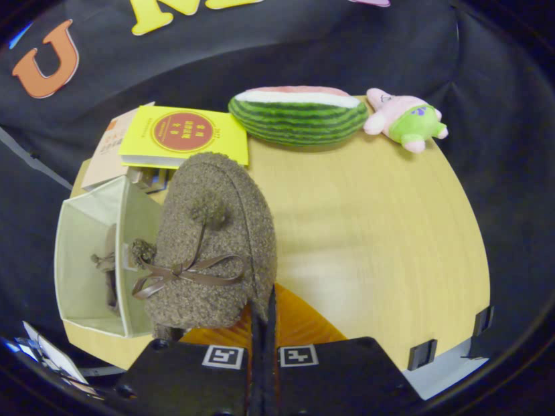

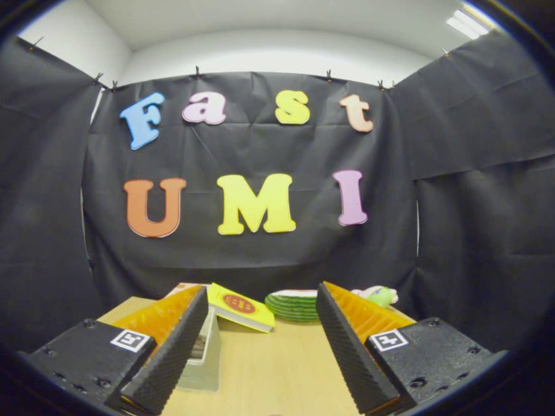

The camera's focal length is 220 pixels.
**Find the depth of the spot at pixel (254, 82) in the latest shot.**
Around 40.6 inches

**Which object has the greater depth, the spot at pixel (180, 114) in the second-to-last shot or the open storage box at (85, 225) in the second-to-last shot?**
The spot at pixel (180, 114) in the second-to-last shot

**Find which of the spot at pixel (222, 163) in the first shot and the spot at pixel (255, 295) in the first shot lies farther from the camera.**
The spot at pixel (222, 163) in the first shot

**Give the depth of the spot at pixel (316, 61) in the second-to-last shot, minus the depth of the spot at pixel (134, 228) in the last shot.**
-16.4 inches

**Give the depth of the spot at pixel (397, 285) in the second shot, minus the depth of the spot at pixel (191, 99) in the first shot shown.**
17.5 inches

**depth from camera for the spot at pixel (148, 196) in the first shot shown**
Around 13.2 inches

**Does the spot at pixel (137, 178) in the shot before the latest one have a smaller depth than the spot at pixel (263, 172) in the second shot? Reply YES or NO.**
YES

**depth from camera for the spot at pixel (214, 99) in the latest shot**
Around 39.5 inches

